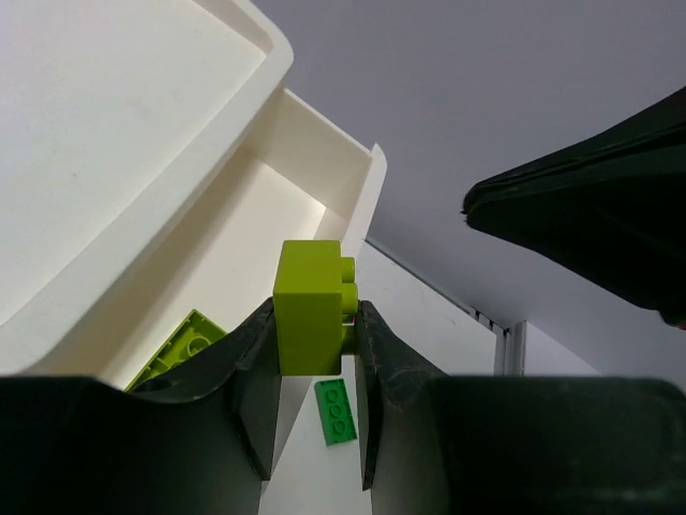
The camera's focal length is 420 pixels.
Prompt: the green lego seen at column 315, row 289 less than 0.4 in from the end effector fingertips
Write 1 for yes and 0 for no.
Response: 0

